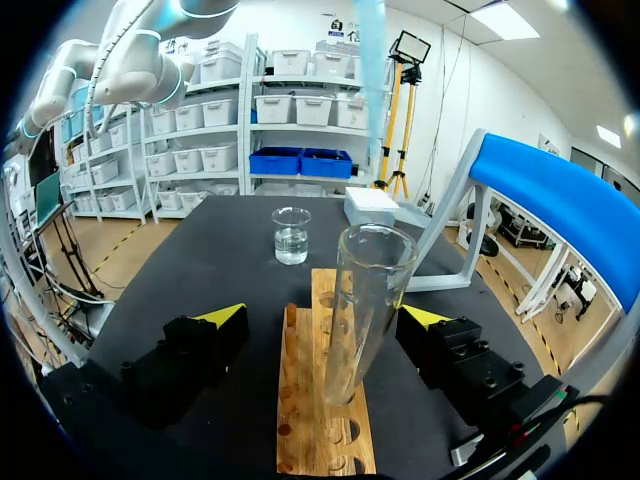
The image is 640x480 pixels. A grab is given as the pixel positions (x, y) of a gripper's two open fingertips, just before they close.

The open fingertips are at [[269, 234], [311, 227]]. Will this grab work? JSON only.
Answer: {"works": true}

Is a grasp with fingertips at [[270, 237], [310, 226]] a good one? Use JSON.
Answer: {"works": true}

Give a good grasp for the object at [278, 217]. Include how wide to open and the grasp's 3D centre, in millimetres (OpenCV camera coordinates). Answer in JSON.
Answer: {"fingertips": [[266, 232], [315, 232]], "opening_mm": 84, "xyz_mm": [-56, -3, 355]}

